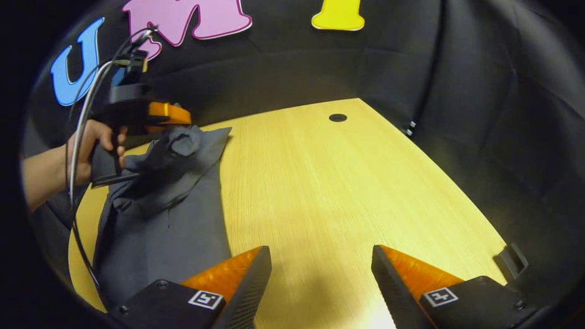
(1) Is pixel (189, 216) in excess of 6 inches from the lens?
a: Yes
b: No
Solution: a: Yes
(2) I want to know how far pixel (259, 239) is from the camera.
a: 4 inches
b: 7 inches
c: 12 inches
Solution: c: 12 inches
(3) Depth to pixel (160, 240), please.
a: 54 inches
b: 115 inches
c: 12 inches
d: 25 inches
Solution: c: 12 inches
(4) Camera distance of pixel (371, 226)?
a: 5 inches
b: 11 inches
c: 8 inches
d: 4 inches
Solution: b: 11 inches
(5) I'd like to know which is nearer the camera: pixel (349, 206) or pixel (430, 55).
a: pixel (430, 55)
b: pixel (349, 206)
Solution: b: pixel (349, 206)
(6) what is distance of pixel (413, 146) to the camera
a: 16 inches
b: 29 inches
Solution: a: 16 inches
